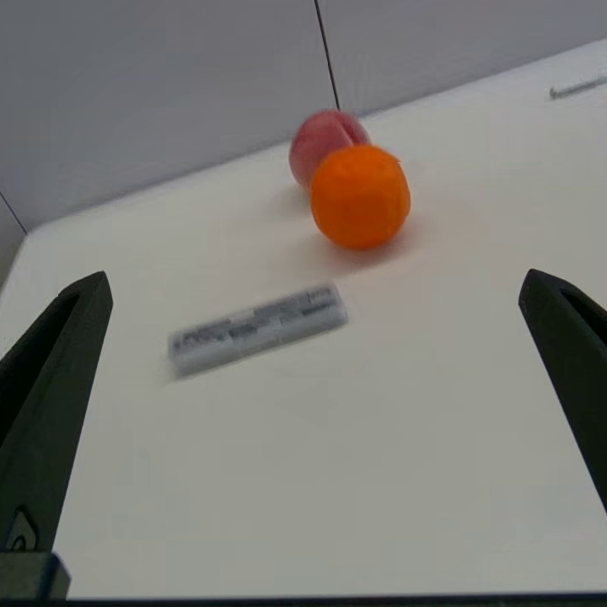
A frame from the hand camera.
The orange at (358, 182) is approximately 7.2 centimetres in width.
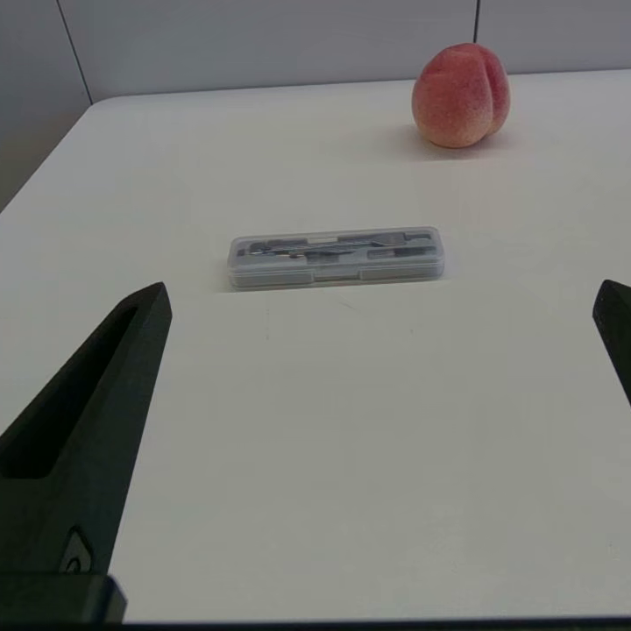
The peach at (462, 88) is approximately 7.3 centimetres in width.
